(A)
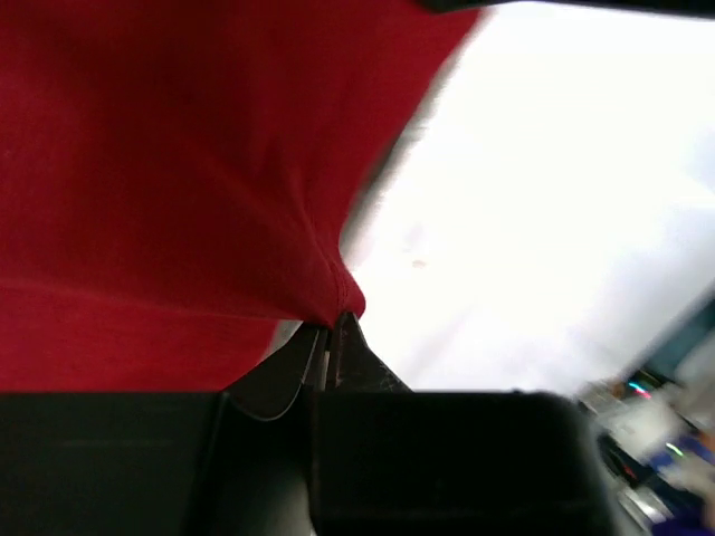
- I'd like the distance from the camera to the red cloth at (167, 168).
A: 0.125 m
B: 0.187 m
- A: 0.125 m
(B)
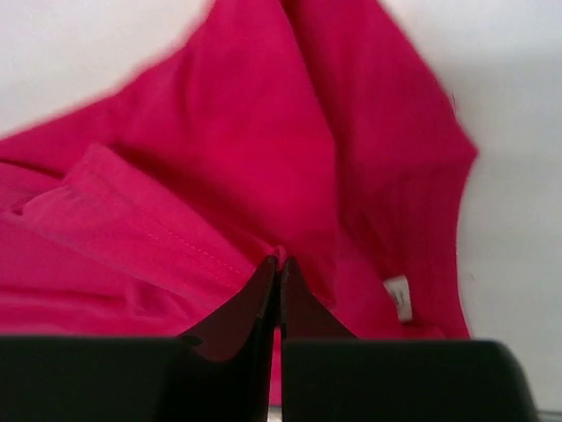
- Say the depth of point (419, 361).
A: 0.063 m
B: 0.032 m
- B: 0.032 m
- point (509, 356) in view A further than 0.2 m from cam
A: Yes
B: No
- A: Yes
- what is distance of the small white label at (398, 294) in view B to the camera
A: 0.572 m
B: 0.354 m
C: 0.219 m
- C: 0.219 m
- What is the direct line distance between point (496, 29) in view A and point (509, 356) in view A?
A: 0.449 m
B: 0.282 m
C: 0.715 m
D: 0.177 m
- B: 0.282 m
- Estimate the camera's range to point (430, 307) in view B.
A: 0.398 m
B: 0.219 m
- B: 0.219 m
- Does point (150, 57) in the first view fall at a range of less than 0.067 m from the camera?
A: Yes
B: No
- B: No
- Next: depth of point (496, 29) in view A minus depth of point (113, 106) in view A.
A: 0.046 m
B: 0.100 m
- A: 0.046 m
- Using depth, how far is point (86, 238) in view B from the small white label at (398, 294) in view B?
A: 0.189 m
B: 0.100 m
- A: 0.189 m
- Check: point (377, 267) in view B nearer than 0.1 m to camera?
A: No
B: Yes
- A: No
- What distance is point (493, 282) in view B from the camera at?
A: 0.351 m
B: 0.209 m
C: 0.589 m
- B: 0.209 m
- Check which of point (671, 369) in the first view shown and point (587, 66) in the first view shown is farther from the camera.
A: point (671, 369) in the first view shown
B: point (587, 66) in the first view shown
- A: point (671, 369) in the first view shown
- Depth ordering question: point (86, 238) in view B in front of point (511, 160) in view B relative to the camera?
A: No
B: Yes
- A: No
